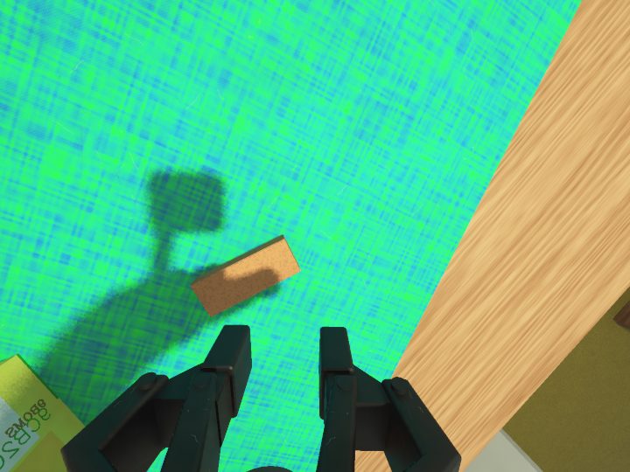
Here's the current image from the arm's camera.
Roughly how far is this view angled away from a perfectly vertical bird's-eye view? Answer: 15°
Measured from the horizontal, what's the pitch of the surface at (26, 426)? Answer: 90°
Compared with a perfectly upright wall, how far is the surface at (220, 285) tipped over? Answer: 90°
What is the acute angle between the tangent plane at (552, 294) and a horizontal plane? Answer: 0°
